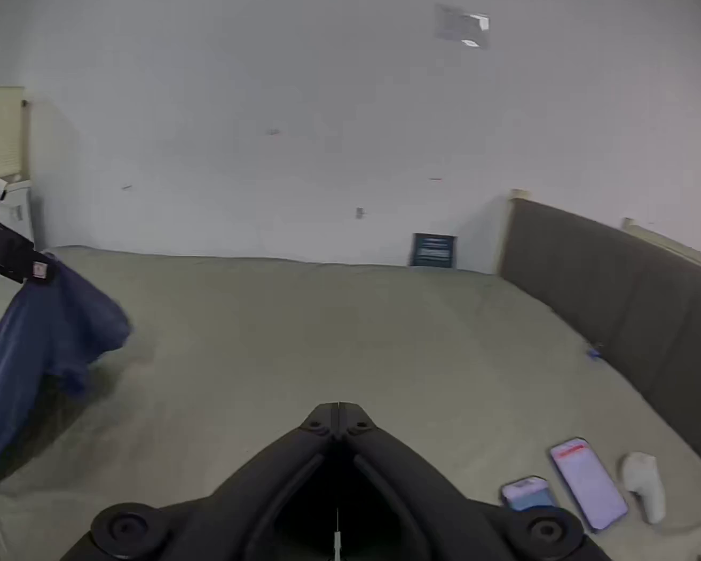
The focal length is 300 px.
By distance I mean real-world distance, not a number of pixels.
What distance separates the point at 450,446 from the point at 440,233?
0.896 metres

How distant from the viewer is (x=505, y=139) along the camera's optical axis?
1015mm

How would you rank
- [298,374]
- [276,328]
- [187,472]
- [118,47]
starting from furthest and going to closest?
[118,47] → [276,328] → [298,374] → [187,472]

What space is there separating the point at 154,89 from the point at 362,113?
2.695ft

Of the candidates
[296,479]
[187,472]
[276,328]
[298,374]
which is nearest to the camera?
[296,479]

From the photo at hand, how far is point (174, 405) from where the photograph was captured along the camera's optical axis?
39.3cm

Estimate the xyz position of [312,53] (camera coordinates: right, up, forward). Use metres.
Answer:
(-0.129, 0.800, 0.869)

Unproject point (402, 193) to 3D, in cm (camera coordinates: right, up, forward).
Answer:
(19.2, 32.1, 108.1)

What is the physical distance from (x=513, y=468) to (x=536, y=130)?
1.224 m

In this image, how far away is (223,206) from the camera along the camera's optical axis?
1.054 meters

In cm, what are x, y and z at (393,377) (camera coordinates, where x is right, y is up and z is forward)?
(7.8, -17.3, 52.2)

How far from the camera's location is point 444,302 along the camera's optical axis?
2.715 feet

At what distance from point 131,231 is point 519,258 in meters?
1.528

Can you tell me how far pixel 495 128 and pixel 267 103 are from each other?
860mm

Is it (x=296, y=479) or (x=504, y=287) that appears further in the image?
(x=504, y=287)

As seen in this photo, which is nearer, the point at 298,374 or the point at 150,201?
the point at 298,374

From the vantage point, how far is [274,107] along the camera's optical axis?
3.075 feet

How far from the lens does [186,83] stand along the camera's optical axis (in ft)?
2.835

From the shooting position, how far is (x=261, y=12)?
2.571ft

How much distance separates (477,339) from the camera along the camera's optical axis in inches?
25.29

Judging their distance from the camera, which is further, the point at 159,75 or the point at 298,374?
the point at 159,75

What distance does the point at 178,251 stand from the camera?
1.099 meters

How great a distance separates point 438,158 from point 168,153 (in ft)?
3.369
